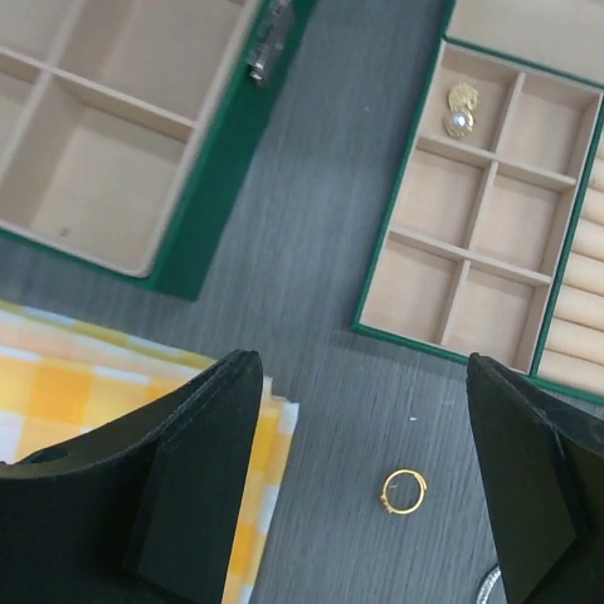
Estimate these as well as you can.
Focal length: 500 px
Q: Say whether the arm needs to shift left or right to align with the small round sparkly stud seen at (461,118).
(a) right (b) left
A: (a) right
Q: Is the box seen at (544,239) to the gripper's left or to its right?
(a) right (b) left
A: (a) right
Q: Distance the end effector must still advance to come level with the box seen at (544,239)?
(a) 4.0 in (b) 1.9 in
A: (a) 4.0 in
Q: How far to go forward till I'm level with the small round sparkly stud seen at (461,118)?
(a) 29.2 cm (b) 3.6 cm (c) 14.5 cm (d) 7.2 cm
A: (c) 14.5 cm
